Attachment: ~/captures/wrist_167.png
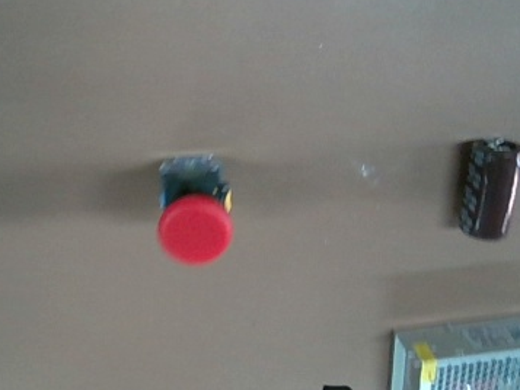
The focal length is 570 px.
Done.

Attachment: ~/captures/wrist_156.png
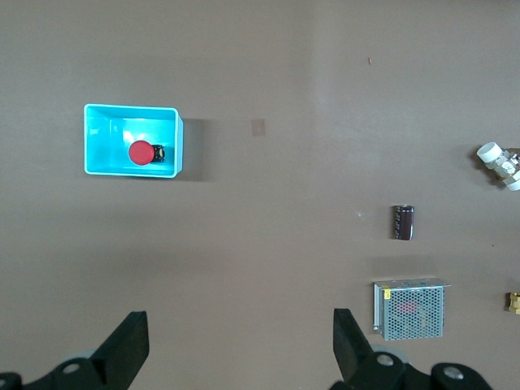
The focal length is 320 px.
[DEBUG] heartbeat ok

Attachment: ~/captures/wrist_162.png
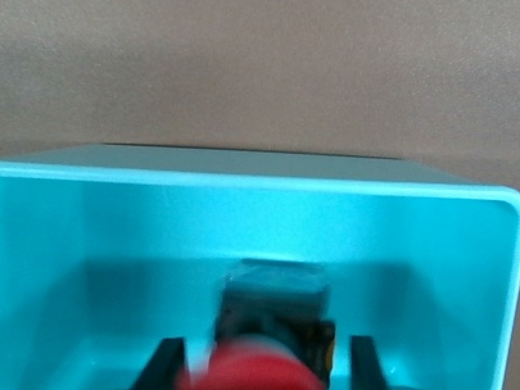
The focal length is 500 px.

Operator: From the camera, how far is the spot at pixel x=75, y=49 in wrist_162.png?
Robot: 17.5 centimetres.
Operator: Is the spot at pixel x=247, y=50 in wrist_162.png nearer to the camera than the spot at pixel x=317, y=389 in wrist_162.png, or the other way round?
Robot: The spot at pixel x=317, y=389 in wrist_162.png.
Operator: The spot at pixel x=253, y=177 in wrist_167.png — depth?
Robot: 36.2 centimetres.
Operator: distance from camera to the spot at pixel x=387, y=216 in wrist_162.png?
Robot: 18.7 centimetres.
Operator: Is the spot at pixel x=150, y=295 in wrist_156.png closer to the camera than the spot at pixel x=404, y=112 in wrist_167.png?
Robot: No.
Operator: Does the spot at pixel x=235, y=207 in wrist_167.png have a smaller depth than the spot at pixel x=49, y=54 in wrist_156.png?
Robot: Yes.
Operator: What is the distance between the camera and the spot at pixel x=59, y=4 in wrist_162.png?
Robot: 17.1 centimetres.
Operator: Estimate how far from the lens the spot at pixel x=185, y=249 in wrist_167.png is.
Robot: 29.2 centimetres.
